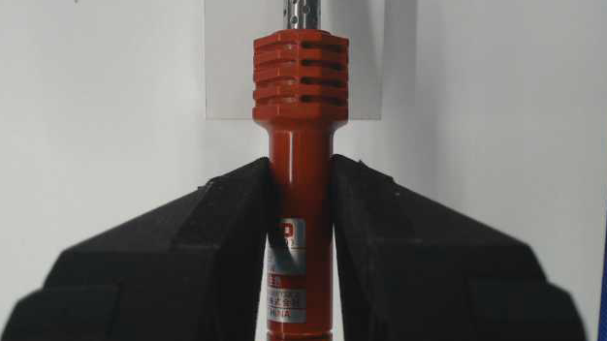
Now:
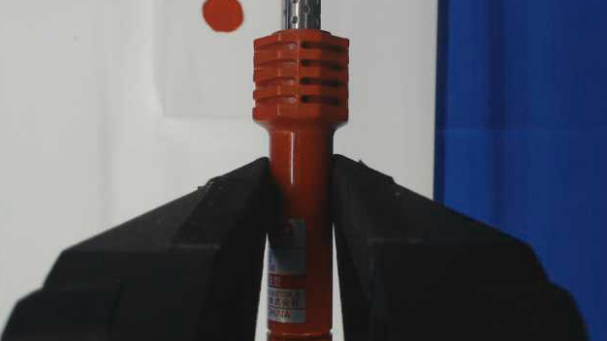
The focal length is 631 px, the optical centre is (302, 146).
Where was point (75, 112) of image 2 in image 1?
[74, 103]
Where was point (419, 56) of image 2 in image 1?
[584, 8]
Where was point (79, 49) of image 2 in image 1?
[76, 11]
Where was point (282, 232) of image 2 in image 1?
moved
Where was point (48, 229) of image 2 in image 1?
[46, 267]
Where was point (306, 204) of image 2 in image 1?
moved
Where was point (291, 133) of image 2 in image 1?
moved
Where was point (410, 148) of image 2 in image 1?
[566, 149]
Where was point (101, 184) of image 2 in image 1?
[115, 205]
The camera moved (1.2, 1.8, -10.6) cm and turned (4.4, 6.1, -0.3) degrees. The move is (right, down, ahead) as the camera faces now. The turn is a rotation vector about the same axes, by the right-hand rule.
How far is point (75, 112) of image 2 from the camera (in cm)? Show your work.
In image 1: (74, 103)
Lens distortion: small
With the camera's turn undone = (74, 103) rotated by (-4.4, -6.1, 0.3) degrees = (-5, 149)
Parallax in x = -5 − 75 = -80 px
Pixels from centre = -5 − 302 = -307 px
Depth = (focal length × move right − pixels from centre × move ahead) ÷ parallax = (631 × 1.2 − (-307) × (-10.6)) ÷ (-80) = (757.2 − 3254.2) ÷ (-80) = -2497 ÷ (-80) = 31.2 cm
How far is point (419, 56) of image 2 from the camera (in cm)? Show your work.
In image 1: (584, 8)
Lens distortion: small
With the camera's turn undone = (584, 8) rotated by (-4.4, -6.1, 0.3) degrees = (504, 64)
Parallax in x = 504 − 419 = 85 px
Pixels from centre = 504 − 302 = 202 px
Depth = (focal length × move right − pixels from centre × move ahead) ÷ parallax = (631 × 1.2 − 202 × (-10.6)) ÷ 85 = (757.2 − (-2141.2)) ÷ 85 = 2898.4 ÷ 85 = 34.1 cm
